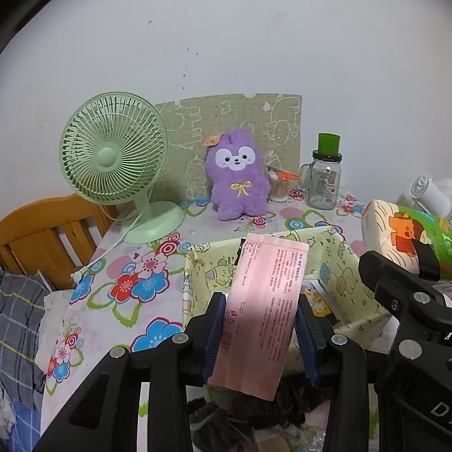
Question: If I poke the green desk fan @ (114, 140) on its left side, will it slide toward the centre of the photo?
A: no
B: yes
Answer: B

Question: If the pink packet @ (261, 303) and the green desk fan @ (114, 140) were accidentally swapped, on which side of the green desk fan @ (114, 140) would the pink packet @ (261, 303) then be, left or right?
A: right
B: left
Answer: B

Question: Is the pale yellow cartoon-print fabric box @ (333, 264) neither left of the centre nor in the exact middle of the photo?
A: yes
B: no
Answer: A

